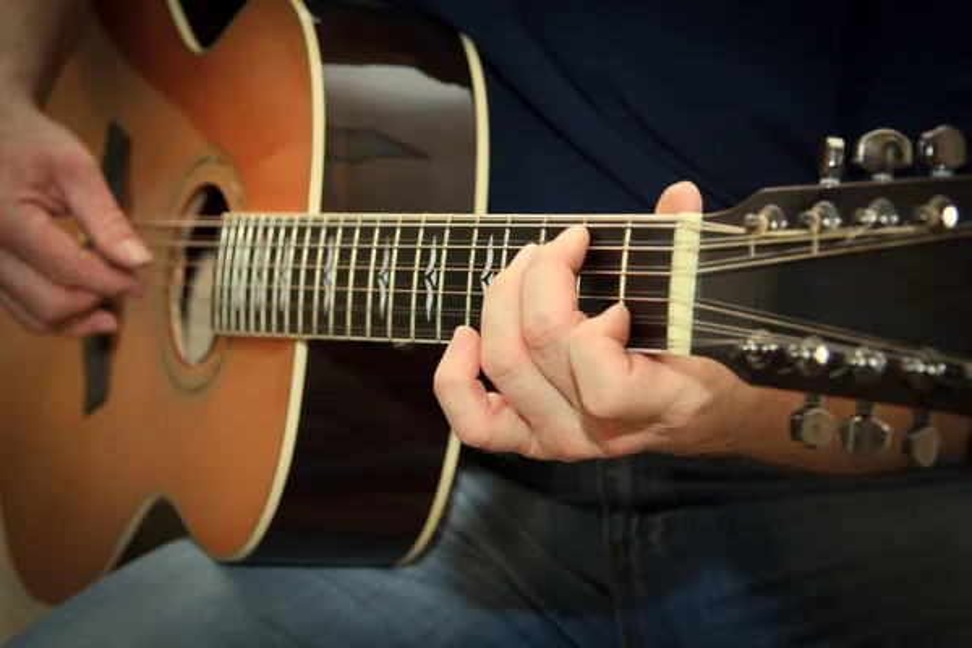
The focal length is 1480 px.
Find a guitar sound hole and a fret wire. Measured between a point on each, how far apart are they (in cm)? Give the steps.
Guitar sound hole: at (195, 277), depth ≈ 89.7 cm
Fret wire: at (441, 282), depth ≈ 71.4 cm
Difference in the image plane ≈ 15.5 cm
Depth difference = 89.7 - 71.4 = 18.3 cm
Distance = √(difference in the image plane² + depth difference²) = √(15.5² + 18.3²) = 24.0 cm
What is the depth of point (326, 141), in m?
0.803
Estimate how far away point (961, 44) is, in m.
0.727
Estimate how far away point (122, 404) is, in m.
0.945
